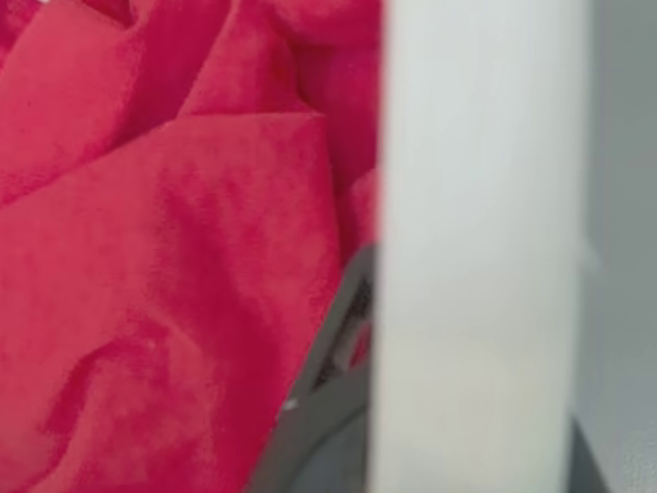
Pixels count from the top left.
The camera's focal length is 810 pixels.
From the camera, how far is point <120, 2>? Round it.
Answer: It's roughly 6 inches from the lens.
Say which is nearer to the lens: point <633, 84> or point <181, 15>.
Answer: Closer: point <181, 15>
From this vantage point, how far off is point <79, 220>? Round it.
Answer: Approximately 5 inches.
Say how far point <120, 2> is from point <633, 84>. Round it.
Answer: They're about 4 inches apart.
